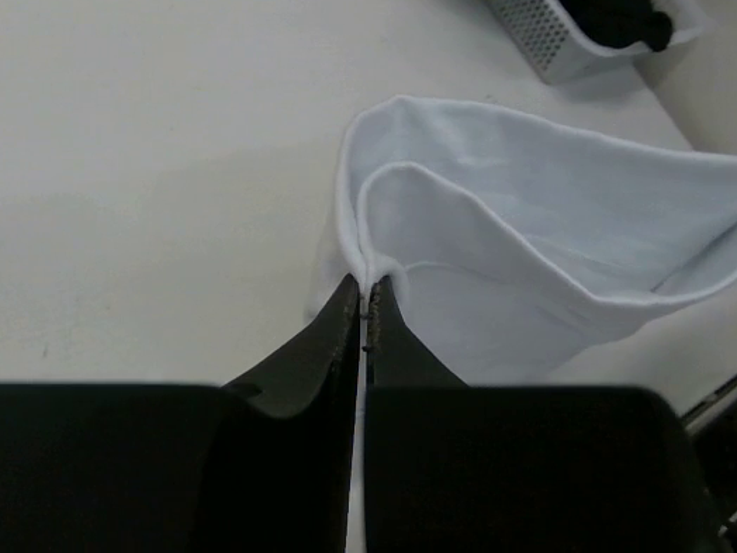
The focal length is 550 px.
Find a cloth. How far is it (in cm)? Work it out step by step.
Pixel: (615, 18)
Edges: (568, 13), (670, 23)
Span in pixels = √((670 − 568)² + (23 − 13)²) = 102 px
Physical span ≈ 12.7 cm
Depth = focal length × physical span / span in pixels = 550 × 12.7 / 102 = 68.5 cm
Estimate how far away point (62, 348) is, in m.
0.396
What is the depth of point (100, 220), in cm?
44.8
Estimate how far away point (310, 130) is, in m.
0.563
